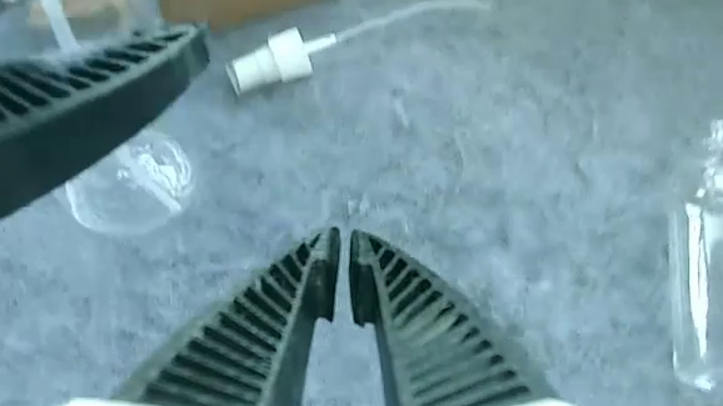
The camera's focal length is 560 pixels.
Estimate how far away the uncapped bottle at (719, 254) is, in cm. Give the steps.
Actual span ≈ 12.9 cm
Endpoints: (719, 120), (719, 385)
Apparent span = 385 - 120 = 265 px
Distance = focal length · actual span / apparent span = 560 · 12.9 / 265 = 27.3 cm
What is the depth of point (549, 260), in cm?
25.4
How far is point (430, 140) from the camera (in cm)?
28.5
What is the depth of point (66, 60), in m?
0.110
